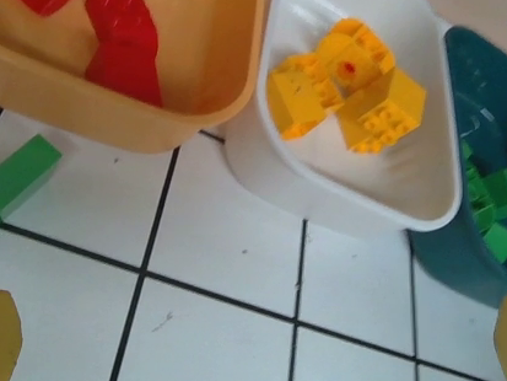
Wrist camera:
Prompt: Along the image's horizontal, which way should someone push the green brick at 20,176 to move it toward the yellow brick at 297,112, right or left?
Response: right

Prompt: If the photo is rotated 90 degrees clockwise, which ends up farther left: the yellow brick at 297,112 or the green brick at 20,176?
Response: the green brick

Prompt: If the picture were mirrored horizontally, on which side of the yellow brick at 297,112 would the green brick at 20,176 show up, right or left?
Response: right

